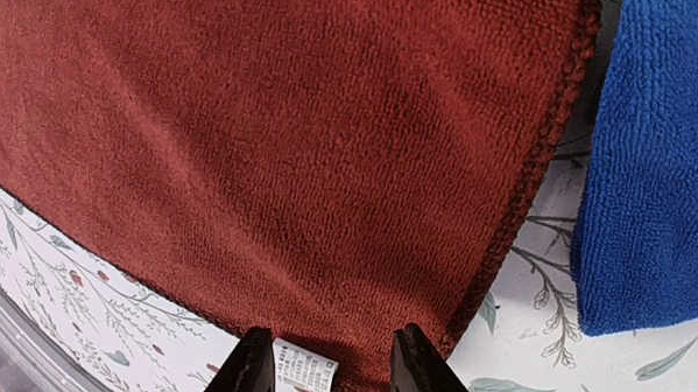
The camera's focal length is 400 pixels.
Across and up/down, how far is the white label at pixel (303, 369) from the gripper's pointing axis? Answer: Left by 0.9 cm, then down by 3.3 cm.
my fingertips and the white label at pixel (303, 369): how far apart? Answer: 3.6 cm.
